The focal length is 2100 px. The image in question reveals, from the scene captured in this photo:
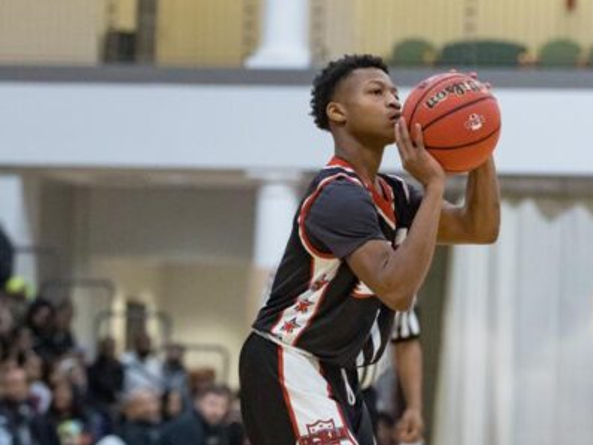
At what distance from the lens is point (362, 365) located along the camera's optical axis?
6.20 meters

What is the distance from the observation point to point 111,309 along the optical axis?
25886 mm

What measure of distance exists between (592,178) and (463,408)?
2689 millimetres

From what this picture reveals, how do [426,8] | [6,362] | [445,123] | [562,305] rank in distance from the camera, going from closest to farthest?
[445,123], [6,362], [562,305], [426,8]

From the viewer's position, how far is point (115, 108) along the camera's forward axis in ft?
73.4

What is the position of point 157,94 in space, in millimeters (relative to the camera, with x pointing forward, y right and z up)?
(22336, -1473, 1354)

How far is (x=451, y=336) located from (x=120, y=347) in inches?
249

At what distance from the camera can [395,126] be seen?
5.97 m

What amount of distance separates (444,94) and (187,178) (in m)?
18.4

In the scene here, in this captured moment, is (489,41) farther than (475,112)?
Yes

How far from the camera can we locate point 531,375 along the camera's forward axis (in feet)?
69.7

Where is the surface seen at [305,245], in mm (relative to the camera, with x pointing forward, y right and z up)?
(5920, 25, -65)

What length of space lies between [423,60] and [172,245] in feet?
13.7

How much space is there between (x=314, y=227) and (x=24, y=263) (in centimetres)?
1803

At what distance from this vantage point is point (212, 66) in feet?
75.1

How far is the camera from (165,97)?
22.3 m

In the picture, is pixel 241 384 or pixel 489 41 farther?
pixel 489 41

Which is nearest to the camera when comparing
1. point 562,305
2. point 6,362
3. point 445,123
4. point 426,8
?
point 445,123

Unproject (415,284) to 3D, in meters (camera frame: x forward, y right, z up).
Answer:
(5.68, 0.32, -0.17)

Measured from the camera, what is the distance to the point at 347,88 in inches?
236

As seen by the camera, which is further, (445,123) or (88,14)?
(88,14)

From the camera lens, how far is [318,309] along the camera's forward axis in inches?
234

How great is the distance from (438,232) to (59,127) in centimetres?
1658
